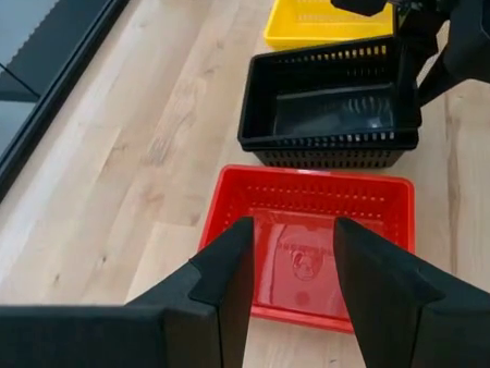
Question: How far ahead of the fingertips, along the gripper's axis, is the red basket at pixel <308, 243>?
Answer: roughly 17.9cm

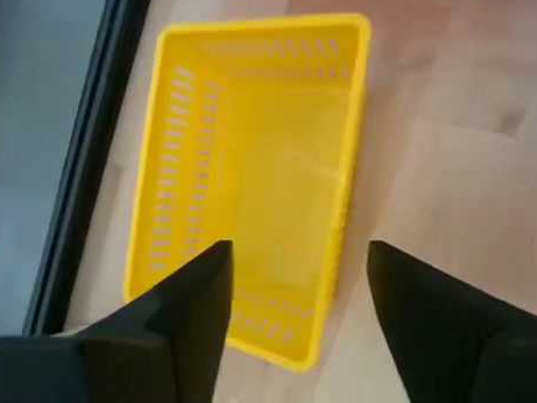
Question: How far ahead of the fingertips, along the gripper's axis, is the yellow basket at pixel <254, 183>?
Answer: roughly 12.5cm

